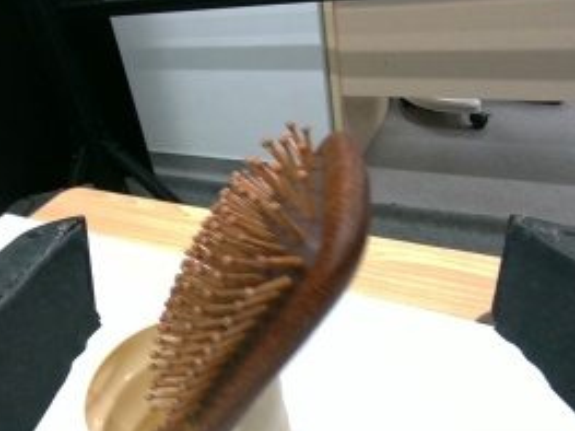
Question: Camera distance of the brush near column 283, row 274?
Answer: The depth is 13.3 cm.

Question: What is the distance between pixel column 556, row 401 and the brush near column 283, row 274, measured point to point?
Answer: The distance is about 24.5 cm.

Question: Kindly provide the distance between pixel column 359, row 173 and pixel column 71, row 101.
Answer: Roughly 144.6 cm in a straight line.

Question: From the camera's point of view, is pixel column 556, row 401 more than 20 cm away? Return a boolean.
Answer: true

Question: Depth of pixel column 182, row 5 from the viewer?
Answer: It's 108.1 cm away.

